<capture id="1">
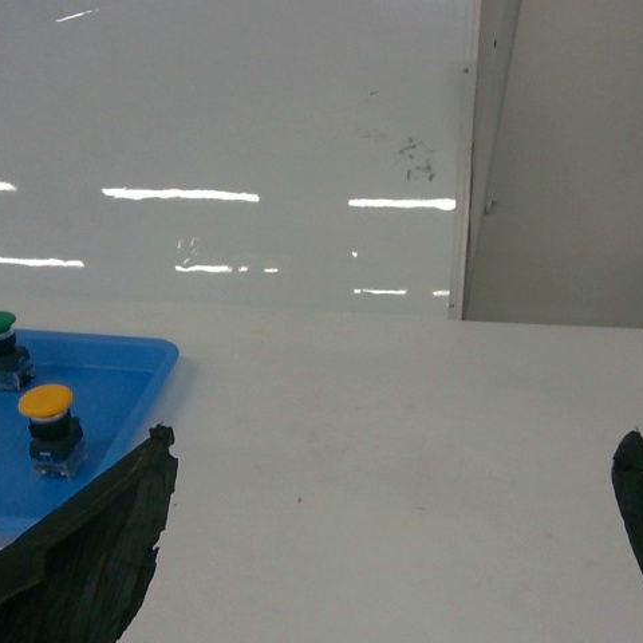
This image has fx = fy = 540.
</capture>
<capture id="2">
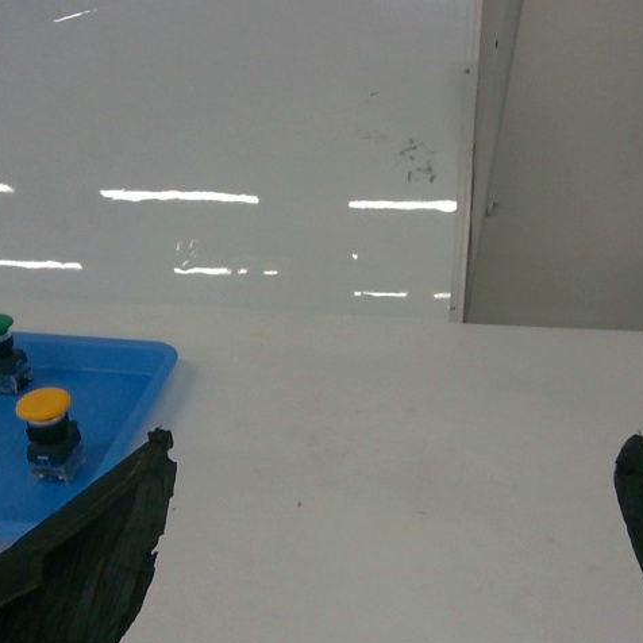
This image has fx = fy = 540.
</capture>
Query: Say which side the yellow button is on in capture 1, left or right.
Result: left
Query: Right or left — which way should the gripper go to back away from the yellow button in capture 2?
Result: right
